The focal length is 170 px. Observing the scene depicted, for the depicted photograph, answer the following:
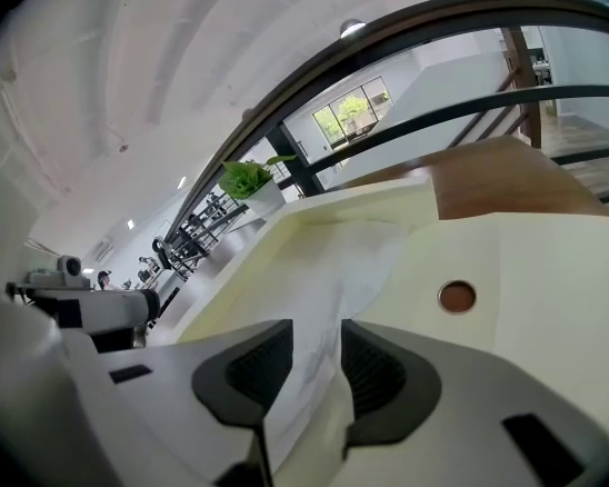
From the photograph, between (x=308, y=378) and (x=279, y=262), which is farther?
(x=279, y=262)

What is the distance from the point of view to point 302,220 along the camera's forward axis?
9.77 inches

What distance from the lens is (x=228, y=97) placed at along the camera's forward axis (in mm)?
3586

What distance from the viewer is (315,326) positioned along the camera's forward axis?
5.89 inches

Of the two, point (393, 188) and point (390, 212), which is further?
point (390, 212)

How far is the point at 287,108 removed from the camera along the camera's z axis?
0.357m

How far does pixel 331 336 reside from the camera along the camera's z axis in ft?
0.437

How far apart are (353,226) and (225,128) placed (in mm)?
5770

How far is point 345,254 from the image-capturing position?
0.196 meters

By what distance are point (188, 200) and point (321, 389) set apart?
1.078m

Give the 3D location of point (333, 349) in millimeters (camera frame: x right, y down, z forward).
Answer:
(23, 87, 123)

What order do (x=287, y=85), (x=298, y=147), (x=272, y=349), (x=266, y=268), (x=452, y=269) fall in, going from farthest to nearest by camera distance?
(x=298, y=147)
(x=287, y=85)
(x=266, y=268)
(x=452, y=269)
(x=272, y=349)

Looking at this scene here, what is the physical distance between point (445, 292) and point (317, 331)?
11.3 centimetres

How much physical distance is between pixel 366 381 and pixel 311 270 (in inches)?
5.43

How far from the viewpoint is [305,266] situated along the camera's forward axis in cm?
21.4

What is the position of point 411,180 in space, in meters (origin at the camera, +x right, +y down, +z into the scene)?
(0.100, -0.059, 0.134)

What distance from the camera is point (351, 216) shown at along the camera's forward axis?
0.205 metres
